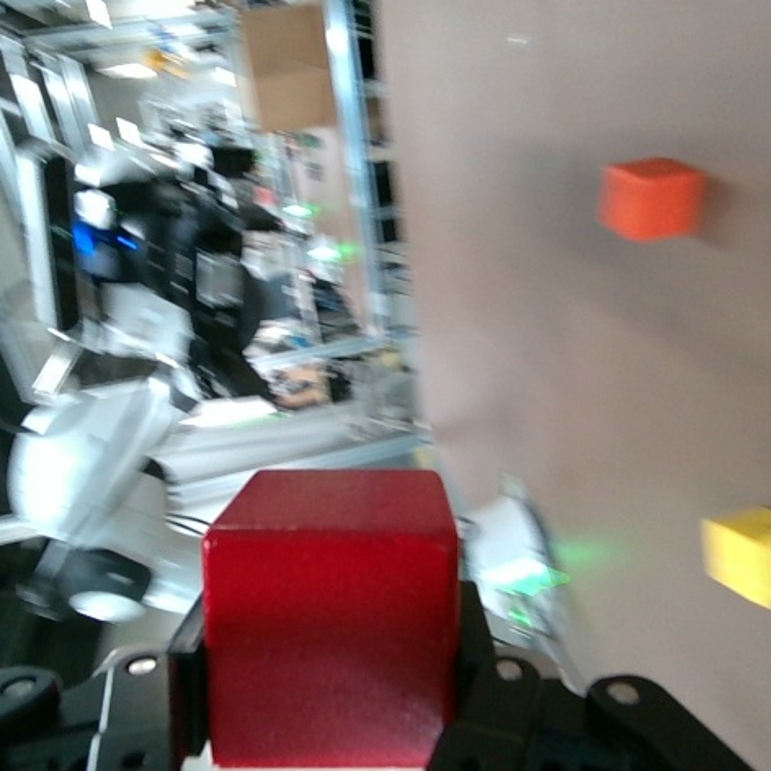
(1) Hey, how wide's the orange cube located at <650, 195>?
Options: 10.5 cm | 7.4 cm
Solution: 7.4 cm
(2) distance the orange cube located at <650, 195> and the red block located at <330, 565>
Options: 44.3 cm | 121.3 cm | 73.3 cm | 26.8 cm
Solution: 44.3 cm
